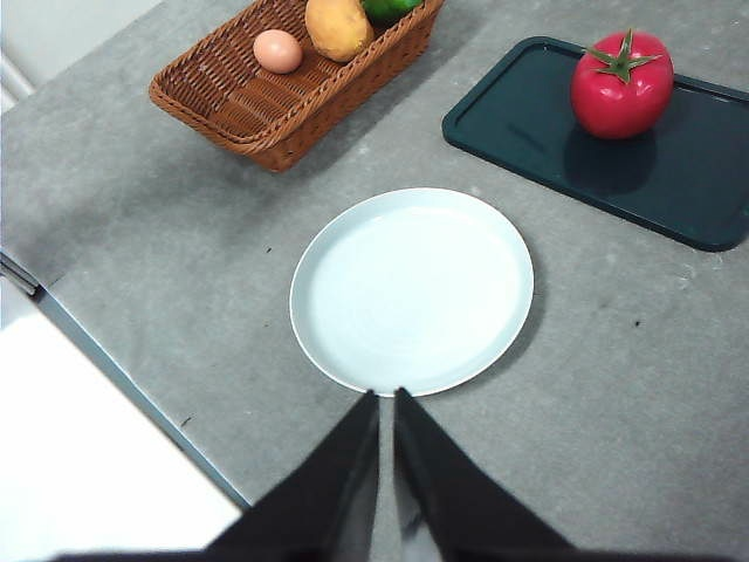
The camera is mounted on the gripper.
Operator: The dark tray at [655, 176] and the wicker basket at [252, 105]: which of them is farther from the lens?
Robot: The wicker basket is more distant.
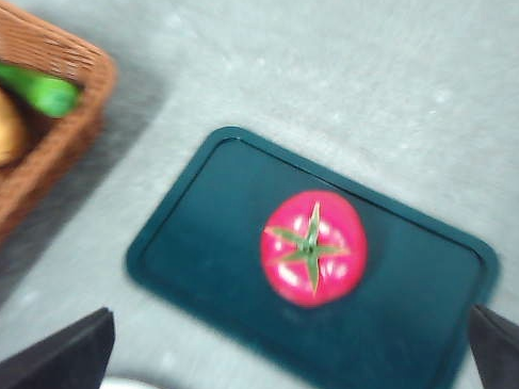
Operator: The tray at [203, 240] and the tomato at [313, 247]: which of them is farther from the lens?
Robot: The tray is more distant.
